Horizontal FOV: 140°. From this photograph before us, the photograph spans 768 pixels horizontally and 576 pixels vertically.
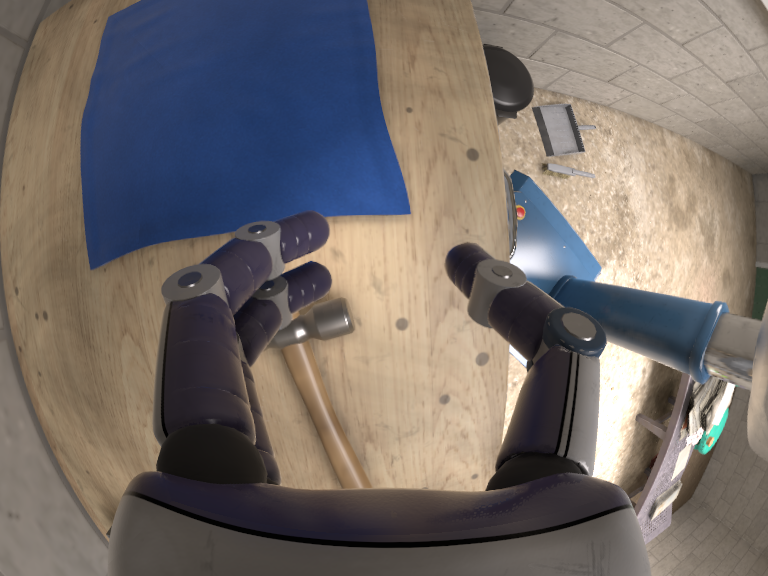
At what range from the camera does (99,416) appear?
0.798ft

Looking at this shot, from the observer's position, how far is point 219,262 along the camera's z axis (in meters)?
0.080

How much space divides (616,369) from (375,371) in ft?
5.877

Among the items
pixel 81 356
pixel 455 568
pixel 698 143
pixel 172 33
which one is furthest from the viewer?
pixel 698 143

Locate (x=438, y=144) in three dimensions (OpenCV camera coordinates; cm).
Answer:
(4.8, -12.5, 25.2)

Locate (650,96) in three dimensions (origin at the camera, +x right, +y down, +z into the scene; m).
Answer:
(1.316, -0.945, 0.943)

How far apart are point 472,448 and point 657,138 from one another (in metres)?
2.159

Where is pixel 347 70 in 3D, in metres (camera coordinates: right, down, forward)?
(-0.032, -0.191, 0.229)

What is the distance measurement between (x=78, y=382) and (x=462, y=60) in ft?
1.805

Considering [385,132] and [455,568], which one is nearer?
[455,568]

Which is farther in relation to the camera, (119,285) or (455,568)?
(119,285)

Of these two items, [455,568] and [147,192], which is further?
[147,192]

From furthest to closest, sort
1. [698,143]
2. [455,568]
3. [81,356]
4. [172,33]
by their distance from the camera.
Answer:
[698,143], [81,356], [172,33], [455,568]

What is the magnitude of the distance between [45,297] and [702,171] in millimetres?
3117

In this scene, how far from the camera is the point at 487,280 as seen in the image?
3.91 inches

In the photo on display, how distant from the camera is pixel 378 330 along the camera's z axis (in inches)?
10.56

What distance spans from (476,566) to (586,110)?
179.7 centimetres

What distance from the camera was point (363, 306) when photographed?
26.4 centimetres

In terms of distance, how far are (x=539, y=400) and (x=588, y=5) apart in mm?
1117

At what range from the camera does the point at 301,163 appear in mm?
237

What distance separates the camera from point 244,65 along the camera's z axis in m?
0.216

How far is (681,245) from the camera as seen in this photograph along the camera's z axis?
1380 mm

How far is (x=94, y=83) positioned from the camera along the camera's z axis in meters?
0.186
